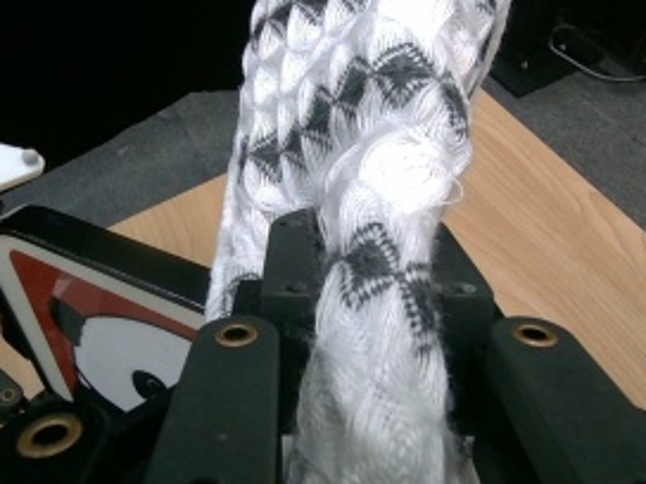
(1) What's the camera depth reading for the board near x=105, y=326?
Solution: 150 mm.
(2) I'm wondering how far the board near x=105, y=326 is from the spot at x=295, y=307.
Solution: 94 mm.
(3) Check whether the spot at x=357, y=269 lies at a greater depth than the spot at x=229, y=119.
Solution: No.
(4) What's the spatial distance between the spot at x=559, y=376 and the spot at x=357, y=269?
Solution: 29 mm.
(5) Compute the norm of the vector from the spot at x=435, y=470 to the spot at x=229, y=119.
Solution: 1401 mm.
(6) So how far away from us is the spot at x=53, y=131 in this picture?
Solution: 1203 mm.
